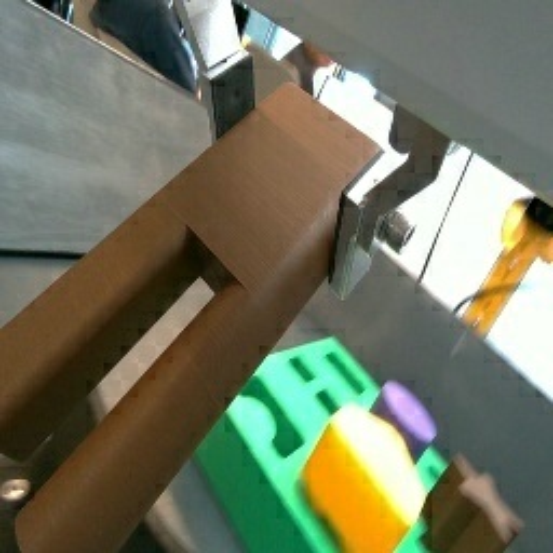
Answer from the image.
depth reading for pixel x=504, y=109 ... 5.7 centimeters
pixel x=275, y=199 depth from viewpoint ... 11.8 centimeters
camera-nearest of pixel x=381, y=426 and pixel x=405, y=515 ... pixel x=405, y=515
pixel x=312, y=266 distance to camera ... 11.6 centimeters
